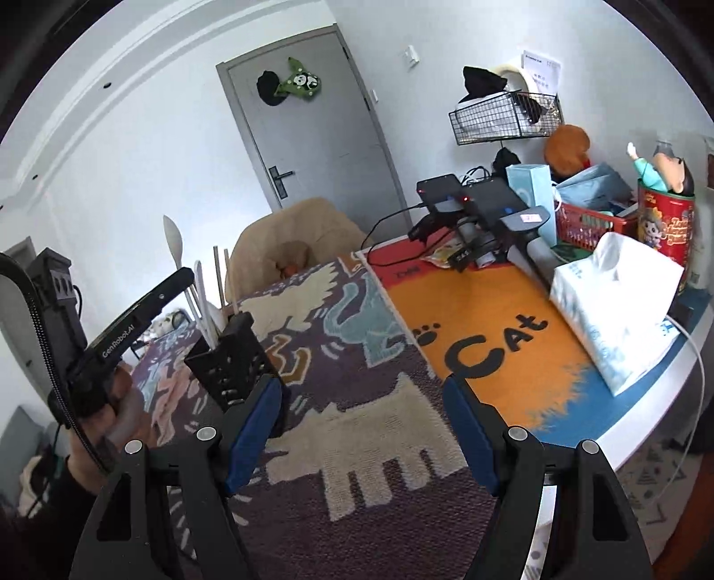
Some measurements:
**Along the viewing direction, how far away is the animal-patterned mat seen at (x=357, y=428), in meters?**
It's 0.239 m away.

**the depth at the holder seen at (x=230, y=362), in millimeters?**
It's 221 mm away.

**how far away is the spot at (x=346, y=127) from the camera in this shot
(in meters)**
The camera is 1.513 m from the spot at (x=346, y=127).

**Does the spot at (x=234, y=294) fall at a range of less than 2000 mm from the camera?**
yes

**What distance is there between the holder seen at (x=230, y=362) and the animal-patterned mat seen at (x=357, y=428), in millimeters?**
It's about 131 mm.

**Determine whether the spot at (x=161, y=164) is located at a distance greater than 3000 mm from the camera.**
no

